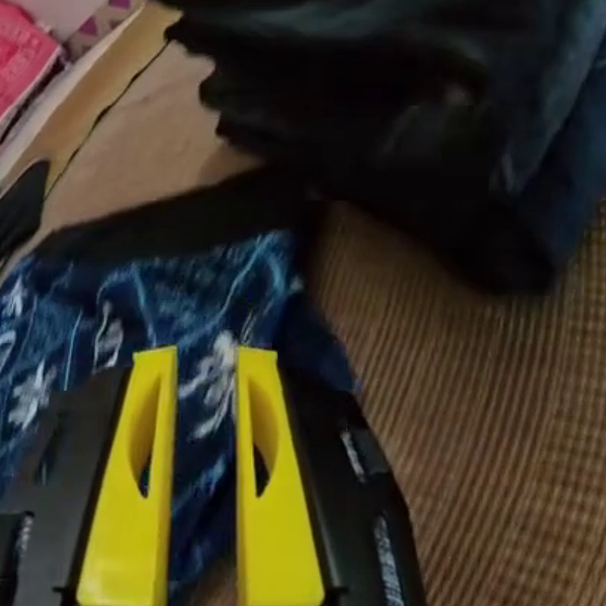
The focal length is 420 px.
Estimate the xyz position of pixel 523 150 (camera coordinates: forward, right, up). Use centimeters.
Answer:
(14.6, 8.4, 5.7)

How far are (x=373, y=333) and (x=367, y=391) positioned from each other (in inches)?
1.29

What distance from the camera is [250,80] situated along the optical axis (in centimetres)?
29.3

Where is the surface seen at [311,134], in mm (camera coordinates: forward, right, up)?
(257, 8, 105)

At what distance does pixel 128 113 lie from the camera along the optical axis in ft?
2.327

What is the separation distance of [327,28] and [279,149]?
0.439 feet

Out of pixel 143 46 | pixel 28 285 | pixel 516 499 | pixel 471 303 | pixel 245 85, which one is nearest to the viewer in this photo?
pixel 516 499

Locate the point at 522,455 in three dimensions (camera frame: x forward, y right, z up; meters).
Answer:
(0.158, 0.093, -0.059)

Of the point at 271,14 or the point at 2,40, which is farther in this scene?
the point at 2,40

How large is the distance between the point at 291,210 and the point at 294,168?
38 mm

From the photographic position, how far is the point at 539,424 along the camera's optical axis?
0.162m

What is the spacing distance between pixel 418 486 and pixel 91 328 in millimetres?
312

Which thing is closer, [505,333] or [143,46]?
[505,333]

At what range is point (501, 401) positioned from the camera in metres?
0.176

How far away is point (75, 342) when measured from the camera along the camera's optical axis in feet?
1.153

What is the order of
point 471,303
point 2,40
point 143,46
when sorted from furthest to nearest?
point 2,40, point 143,46, point 471,303

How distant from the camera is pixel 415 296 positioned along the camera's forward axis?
22.4 centimetres

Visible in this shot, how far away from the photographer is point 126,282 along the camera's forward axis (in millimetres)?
329

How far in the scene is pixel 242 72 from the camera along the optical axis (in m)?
0.290

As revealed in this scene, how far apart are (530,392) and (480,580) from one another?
0.079 meters

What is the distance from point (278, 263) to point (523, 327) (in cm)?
14.1

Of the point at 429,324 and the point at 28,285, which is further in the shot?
the point at 28,285

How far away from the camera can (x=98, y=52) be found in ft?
5.659
